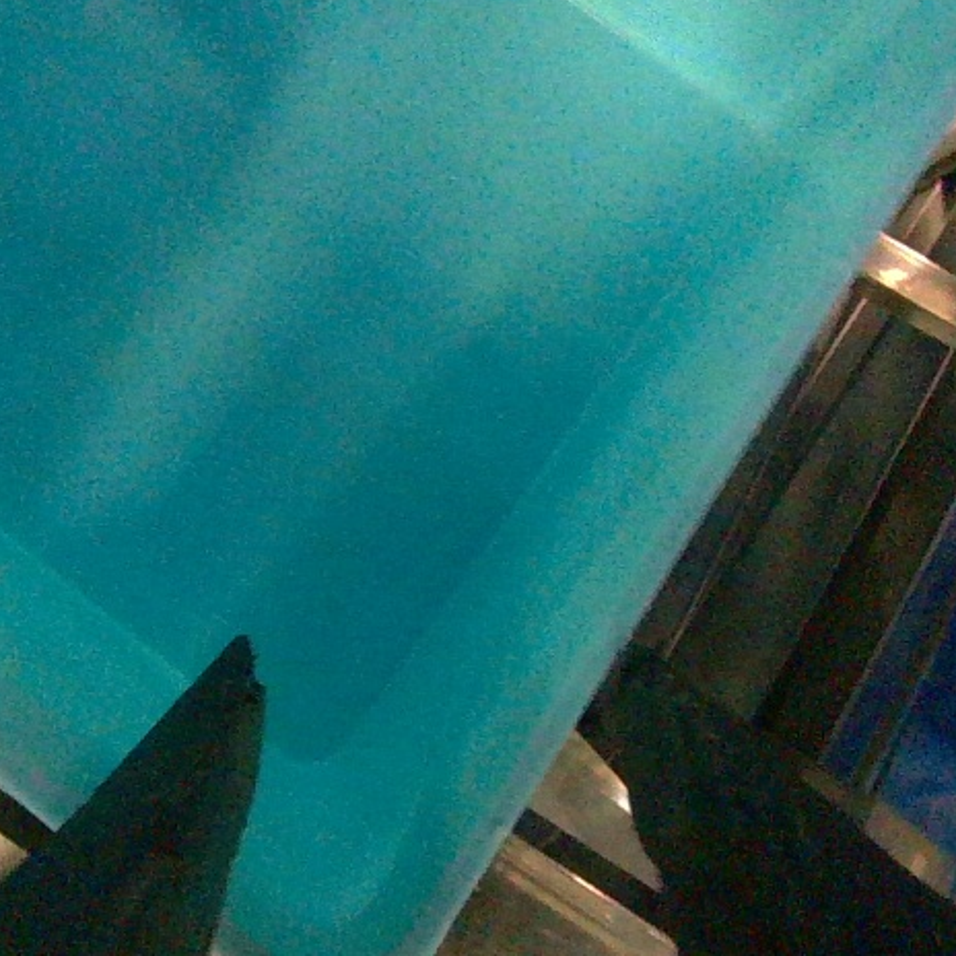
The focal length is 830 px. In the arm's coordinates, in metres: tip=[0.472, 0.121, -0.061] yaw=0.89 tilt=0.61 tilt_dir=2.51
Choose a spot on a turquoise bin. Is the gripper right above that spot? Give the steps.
Turquoise bin: at (343, 316)
Where the gripper would land: (419, 606)
Gap right in the image ~ -0.019 m
Gap up in the image ~ 0.067 m
Image right, in the arm's axes = (cos(yaw), sin(yaw)) = (cos(0.89), sin(0.89)) = (0.629, 0.777)
Image up, in the arm's axes = (-sin(yaw), cos(yaw)) = (-0.777, 0.629)
Move = gap right * image right + gap up * image up = -0.019 * (0.629, 0.777) + 0.067 * (-0.777, 0.629) = (-0.064, 0.027) m
Target = tip + move = (0.472, 0.121) + (-0.064, 0.027) = (0.408, 0.148) m
Distance to move = sqrt((-0.064)**2 + 0.027**2) = 0.069 m
Lined up (within 0.02 m)? 0.069 >= 0.02, so no
